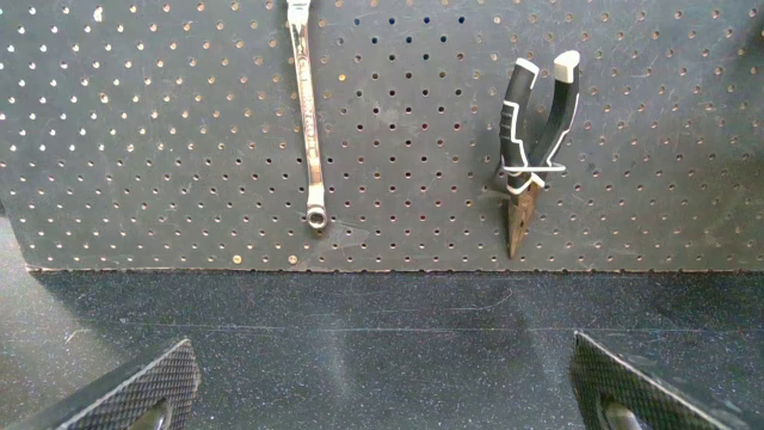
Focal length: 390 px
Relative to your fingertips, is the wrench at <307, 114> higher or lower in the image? Higher
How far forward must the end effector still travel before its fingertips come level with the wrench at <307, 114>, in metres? 0.236 metres
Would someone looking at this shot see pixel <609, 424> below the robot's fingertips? Yes
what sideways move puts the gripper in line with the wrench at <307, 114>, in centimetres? Left: 6.8 centimetres
